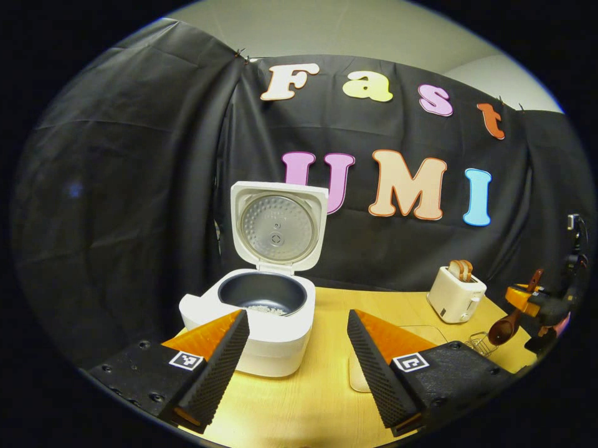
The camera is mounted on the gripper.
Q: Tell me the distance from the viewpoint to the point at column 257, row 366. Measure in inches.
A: 9.7
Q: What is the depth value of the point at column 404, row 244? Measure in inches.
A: 29.1
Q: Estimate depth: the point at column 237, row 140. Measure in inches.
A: 29.4
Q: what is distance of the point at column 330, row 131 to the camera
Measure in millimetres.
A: 717
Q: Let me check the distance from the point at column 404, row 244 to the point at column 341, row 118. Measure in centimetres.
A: 64.4
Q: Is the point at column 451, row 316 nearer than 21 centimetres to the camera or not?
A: Nope
